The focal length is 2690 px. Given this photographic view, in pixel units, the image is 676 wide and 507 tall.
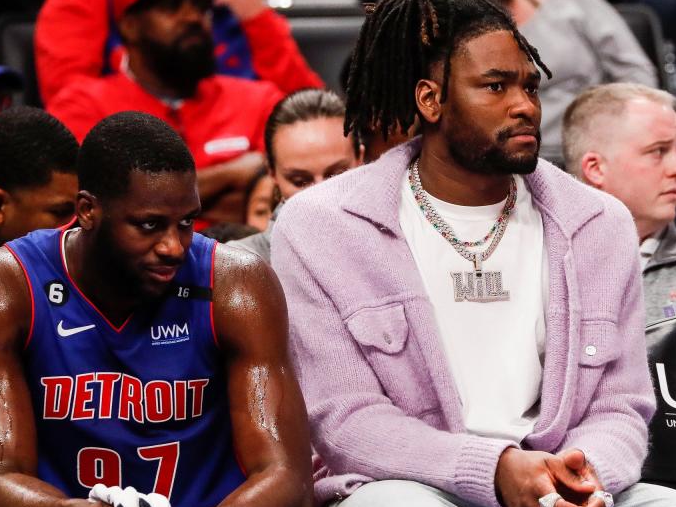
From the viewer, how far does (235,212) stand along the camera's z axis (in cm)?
935

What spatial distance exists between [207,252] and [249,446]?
523 mm

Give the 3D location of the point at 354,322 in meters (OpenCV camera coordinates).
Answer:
(0.03, 0.14, 5.61)

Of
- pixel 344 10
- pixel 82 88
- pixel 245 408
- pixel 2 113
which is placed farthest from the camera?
pixel 344 10

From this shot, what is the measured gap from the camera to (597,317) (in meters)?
5.73

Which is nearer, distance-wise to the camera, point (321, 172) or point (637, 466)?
point (637, 466)

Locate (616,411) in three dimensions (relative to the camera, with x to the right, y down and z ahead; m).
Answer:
(0.59, 0.33, 5.68)

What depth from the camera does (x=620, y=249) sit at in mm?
5934

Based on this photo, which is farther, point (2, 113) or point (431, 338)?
point (2, 113)

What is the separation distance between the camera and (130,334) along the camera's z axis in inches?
209

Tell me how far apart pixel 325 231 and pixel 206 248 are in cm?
39

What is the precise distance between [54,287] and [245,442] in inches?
19.6

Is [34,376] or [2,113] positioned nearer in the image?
[34,376]

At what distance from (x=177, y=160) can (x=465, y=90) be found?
960 millimetres

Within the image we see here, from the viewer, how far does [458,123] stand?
19.5 feet

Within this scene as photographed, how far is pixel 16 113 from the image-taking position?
6681 millimetres

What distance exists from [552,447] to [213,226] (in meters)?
3.21

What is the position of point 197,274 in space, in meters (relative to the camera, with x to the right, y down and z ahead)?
(-0.28, 0.04, 5.40)

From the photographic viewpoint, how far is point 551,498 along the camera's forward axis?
4.96 m

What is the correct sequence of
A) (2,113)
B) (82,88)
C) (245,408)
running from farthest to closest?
1. (82,88)
2. (2,113)
3. (245,408)

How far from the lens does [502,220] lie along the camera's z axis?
6012 mm

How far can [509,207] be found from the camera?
6078 mm

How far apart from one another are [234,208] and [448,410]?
387 centimetres
